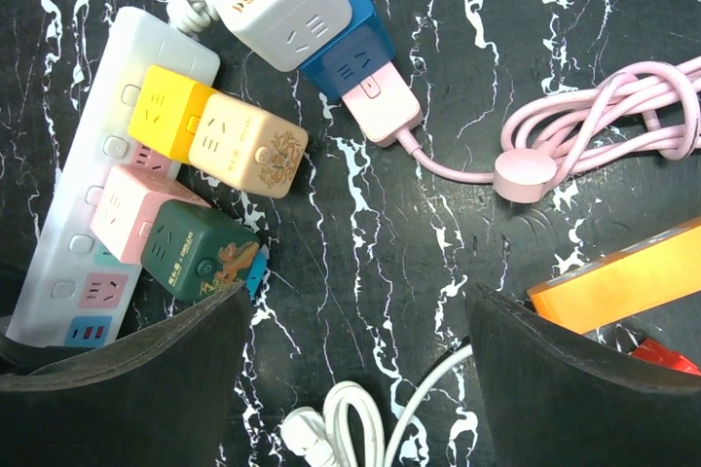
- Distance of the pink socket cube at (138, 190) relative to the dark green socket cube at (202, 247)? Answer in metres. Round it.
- 0.07 metres
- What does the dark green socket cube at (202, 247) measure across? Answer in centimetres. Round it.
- 8 centimetres
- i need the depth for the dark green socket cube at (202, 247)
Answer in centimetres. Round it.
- 28 centimetres
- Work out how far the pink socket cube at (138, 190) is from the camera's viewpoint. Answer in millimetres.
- 303 millimetres
